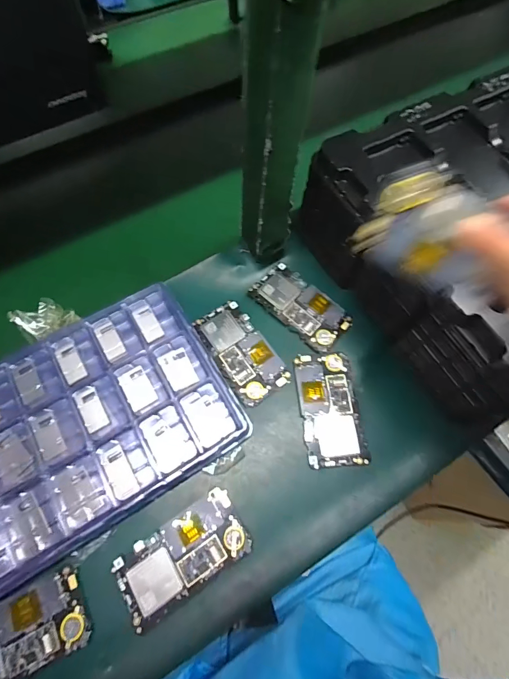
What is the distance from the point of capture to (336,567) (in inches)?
20.56

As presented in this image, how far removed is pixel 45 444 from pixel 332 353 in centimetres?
32.8

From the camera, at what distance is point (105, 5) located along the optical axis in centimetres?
72.8

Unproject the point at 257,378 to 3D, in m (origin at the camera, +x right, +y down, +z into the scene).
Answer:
(0.003, 0.043, 0.445)

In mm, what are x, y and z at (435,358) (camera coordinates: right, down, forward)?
(190, 17, 404)

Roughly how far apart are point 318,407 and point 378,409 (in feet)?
0.227

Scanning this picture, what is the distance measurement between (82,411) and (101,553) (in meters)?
0.136

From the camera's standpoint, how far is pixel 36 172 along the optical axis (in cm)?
61.5

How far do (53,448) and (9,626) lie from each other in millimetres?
151

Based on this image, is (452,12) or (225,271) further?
(452,12)

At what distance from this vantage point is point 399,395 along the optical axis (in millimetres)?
440

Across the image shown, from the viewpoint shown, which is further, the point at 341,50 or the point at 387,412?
the point at 341,50

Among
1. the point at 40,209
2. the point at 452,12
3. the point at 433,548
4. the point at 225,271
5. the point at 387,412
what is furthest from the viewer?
the point at 433,548

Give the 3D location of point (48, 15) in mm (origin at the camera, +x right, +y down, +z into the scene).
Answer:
(-309, -487, 512)

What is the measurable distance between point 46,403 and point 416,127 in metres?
0.510

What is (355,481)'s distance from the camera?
0.410m

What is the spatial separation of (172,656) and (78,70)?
32.06 inches

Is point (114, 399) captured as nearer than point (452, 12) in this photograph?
Yes

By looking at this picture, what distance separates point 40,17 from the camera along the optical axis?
1.643ft

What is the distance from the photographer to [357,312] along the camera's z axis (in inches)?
18.95

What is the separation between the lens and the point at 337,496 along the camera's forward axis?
0.407 metres

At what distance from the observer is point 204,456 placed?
0.389 meters

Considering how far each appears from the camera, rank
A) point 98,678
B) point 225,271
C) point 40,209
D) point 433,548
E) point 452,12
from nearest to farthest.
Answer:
point 98,678 < point 225,271 < point 40,209 < point 452,12 < point 433,548
